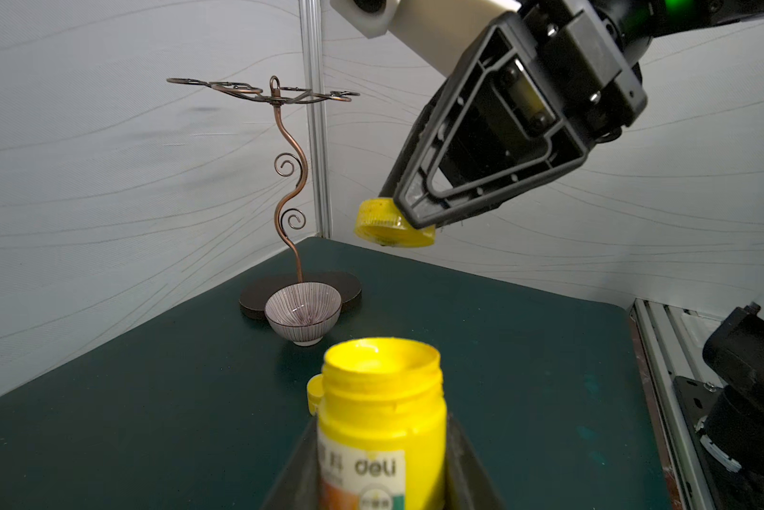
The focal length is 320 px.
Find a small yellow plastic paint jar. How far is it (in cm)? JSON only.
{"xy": [381, 429], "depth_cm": 6.8}
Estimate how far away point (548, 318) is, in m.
0.54
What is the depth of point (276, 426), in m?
0.36
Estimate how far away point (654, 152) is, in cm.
51.1
